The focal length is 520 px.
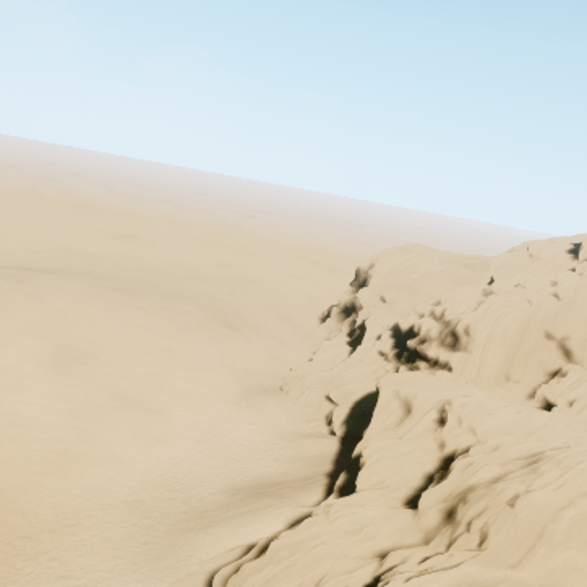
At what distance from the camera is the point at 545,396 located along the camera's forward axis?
116 ft

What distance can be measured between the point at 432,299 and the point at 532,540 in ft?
143

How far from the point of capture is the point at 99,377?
135 ft

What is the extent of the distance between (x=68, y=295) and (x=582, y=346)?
147 ft

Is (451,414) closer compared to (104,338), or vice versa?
(451,414)

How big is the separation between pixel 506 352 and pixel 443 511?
18.6 meters

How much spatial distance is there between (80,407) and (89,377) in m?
3.47

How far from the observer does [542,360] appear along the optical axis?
38305 millimetres

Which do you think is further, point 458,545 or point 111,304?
point 111,304

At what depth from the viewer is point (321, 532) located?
2452 cm

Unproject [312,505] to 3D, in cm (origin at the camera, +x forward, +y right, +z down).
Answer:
(3326, 108, 1291)

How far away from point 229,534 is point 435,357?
862 inches

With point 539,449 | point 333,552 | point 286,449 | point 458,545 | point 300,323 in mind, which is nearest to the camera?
point 458,545

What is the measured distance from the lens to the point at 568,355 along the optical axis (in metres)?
37.4

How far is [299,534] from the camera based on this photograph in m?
24.5

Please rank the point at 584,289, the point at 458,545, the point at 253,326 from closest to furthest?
the point at 458,545, the point at 584,289, the point at 253,326

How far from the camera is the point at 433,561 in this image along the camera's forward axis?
20.1 metres

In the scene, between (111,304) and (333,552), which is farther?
(111,304)

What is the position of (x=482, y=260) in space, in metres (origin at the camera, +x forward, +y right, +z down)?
(68.96, 24.73, -4.56)

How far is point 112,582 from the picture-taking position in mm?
26706

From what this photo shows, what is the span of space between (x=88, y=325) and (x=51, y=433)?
14.4 meters

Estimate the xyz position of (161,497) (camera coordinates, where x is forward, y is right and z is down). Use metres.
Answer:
(33.69, -8.40, 12.71)

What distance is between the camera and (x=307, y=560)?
23.0m
